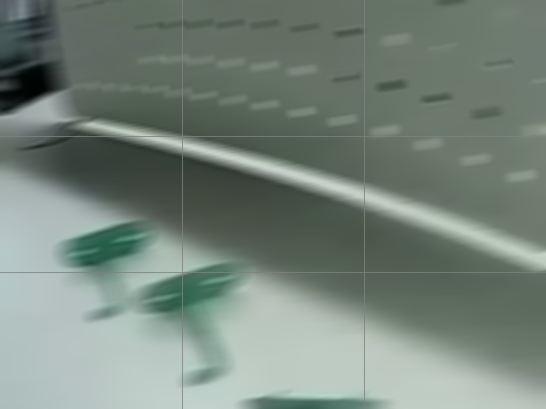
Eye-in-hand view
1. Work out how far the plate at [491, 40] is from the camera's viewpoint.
approx. 0.156 m
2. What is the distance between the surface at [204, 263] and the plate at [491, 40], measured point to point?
approx. 0.176 m
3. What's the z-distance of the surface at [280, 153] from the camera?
approx. 0.259 m
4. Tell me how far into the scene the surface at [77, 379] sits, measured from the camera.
approx. 0.140 m
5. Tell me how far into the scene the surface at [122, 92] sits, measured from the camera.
approx. 0.321 m
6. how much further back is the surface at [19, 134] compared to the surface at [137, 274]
approx. 0.215 m
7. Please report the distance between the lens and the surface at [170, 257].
approx. 0.203 m
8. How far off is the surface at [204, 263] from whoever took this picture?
approx. 0.198 m
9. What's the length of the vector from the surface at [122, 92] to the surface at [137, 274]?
approx. 0.195 m
